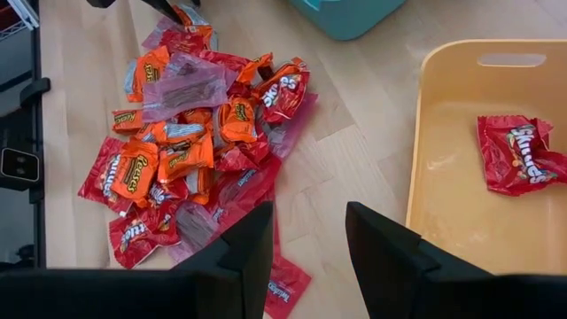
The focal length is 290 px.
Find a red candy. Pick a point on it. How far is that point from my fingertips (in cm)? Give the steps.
Where the fingertips would meet: at (313, 211), depth ≈ 10.9 cm
Red candy: at (524, 167), depth ≈ 24.6 cm
Ahead = object depth − fingertip depth = 24.6 − 10.9 = 13.7 cm
Right of the fingertips ≈ 19.7 cm
Down from the fingertips ≈ -1.3 cm
Distance = √(ahead² + right² + down²) = √(13.7² + 19.7² + (-1.3)²) = 24.0 cm
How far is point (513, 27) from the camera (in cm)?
31.1
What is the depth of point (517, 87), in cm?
25.9
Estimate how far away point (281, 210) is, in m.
0.309
